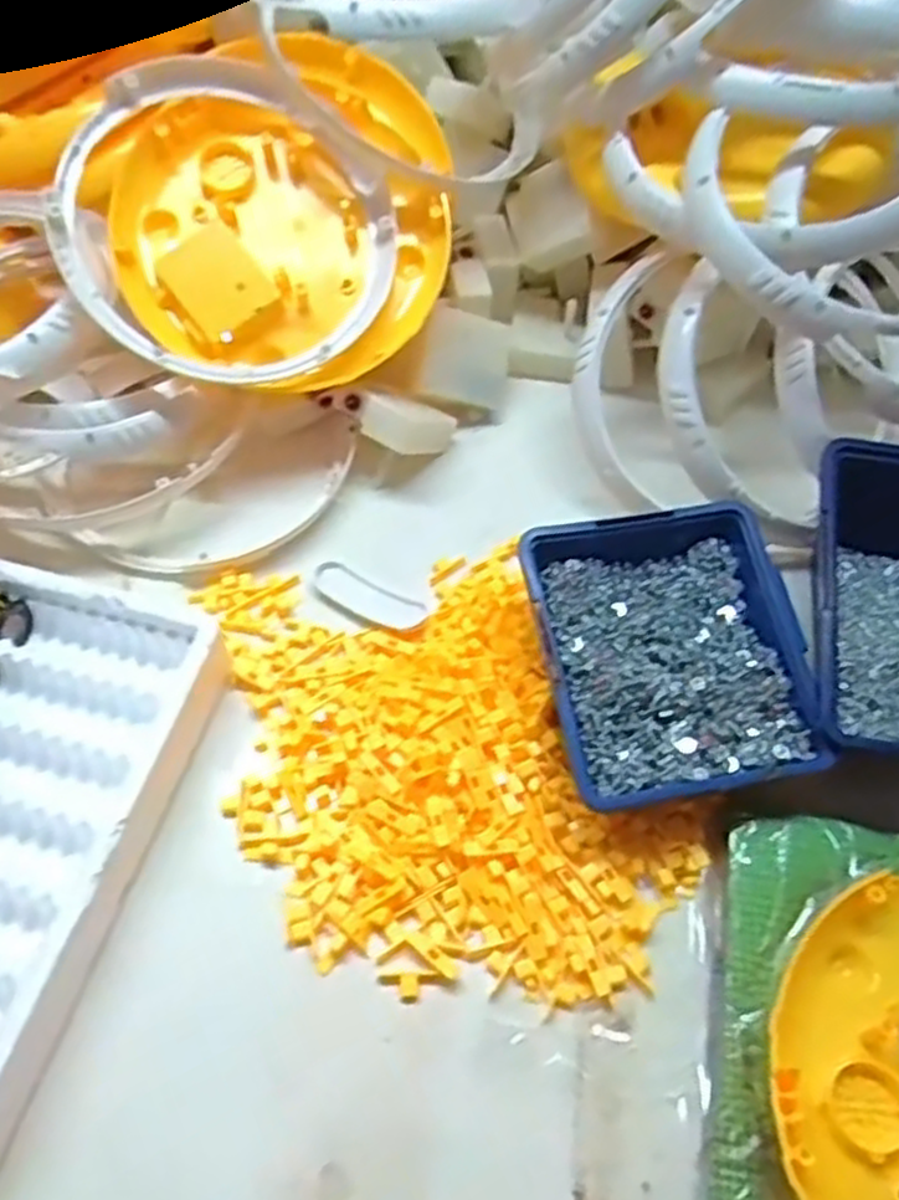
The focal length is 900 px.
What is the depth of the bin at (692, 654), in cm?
43.1
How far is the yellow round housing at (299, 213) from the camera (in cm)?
51.6
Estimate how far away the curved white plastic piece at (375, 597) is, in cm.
48.3
